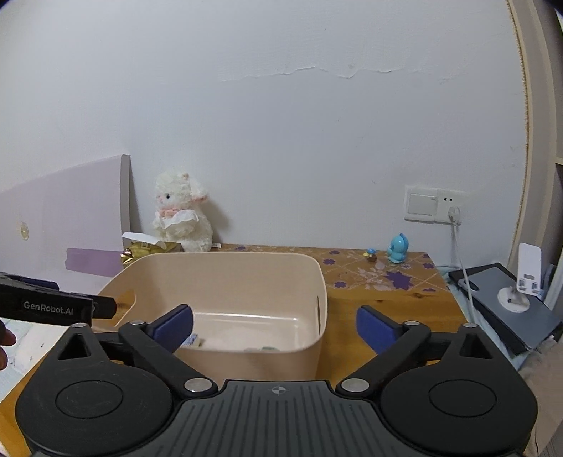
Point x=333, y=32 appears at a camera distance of 512 mm.
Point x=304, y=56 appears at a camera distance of 547 mm.
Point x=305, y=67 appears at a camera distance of 557 mm.
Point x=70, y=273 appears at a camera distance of 789 mm.
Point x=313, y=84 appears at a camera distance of 569 mm.
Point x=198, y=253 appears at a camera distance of 408 mm.
